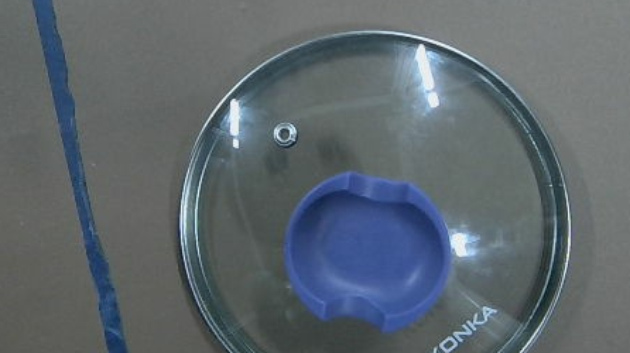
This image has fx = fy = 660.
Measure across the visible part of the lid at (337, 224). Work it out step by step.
True size ~ 17.4 cm
Opposite edges: (181, 224), (568, 224)
Size in the image = 568 - 181 = 387 px
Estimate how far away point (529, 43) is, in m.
0.294
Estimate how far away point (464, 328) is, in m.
0.299
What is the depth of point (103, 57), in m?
0.306
